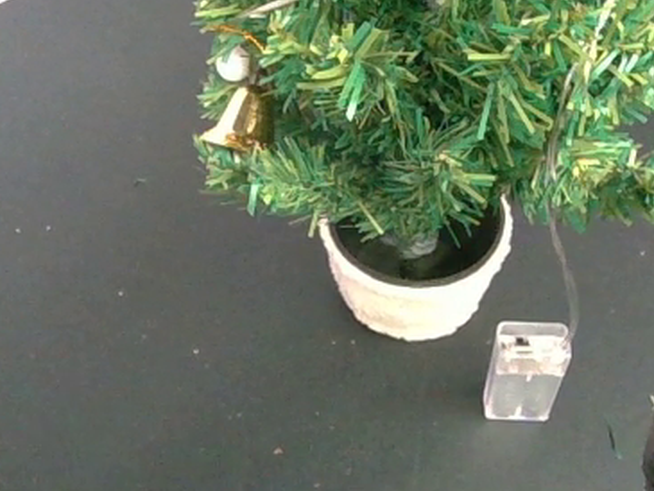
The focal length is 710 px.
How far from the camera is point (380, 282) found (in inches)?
14.45

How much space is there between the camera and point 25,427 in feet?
1.276

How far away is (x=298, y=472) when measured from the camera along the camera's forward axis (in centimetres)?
37.0

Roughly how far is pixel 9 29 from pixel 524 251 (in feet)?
1.585

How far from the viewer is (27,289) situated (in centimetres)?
44.4

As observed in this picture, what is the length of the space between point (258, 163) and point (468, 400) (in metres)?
0.199

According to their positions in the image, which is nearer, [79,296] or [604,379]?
[604,379]

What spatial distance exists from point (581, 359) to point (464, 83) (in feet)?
0.726

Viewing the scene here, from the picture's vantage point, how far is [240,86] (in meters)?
0.298

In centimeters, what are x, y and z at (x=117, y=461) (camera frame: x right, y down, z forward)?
(-11.1, 11.4, 37.6)

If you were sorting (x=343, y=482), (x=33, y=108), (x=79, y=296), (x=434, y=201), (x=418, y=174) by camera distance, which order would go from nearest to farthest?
(x=418, y=174) < (x=434, y=201) < (x=343, y=482) < (x=79, y=296) < (x=33, y=108)

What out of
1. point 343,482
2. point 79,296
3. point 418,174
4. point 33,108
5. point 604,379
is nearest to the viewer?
point 418,174

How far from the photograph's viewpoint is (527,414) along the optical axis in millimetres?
379

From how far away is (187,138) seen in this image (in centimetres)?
52.1

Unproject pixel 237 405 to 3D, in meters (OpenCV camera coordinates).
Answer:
(-0.050, 0.088, 0.393)

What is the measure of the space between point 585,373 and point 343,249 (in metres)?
0.154

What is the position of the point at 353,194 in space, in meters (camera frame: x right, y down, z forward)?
(0.011, -0.022, 0.294)

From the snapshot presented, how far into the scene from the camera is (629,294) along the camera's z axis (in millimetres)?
430

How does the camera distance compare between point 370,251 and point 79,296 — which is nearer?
point 370,251

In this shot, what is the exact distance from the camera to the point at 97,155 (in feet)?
1.687

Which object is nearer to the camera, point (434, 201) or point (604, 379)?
point (434, 201)

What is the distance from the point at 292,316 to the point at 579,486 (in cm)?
18.0

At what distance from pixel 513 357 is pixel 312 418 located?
119mm
